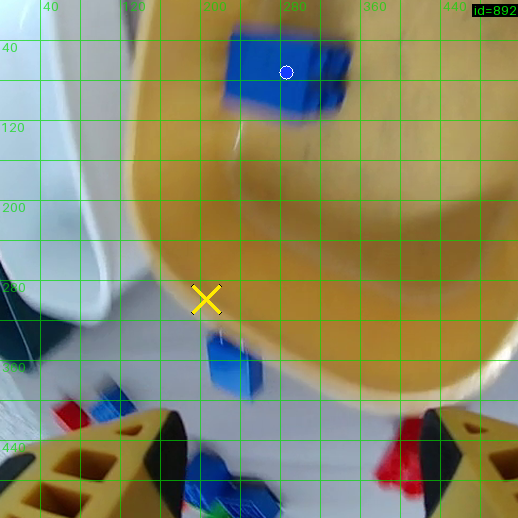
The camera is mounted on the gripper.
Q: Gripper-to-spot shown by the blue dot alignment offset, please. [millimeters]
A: left by 11 mm, up by 56 mm
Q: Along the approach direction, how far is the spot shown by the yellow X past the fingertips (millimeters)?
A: 83 mm
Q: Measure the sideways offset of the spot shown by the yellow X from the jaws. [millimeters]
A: left by 44 mm
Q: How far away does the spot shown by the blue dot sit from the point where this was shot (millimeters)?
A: 162 mm
